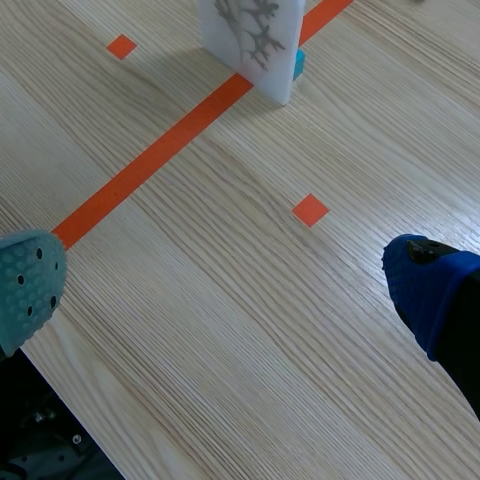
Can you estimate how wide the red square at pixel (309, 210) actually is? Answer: About 0.019 m.
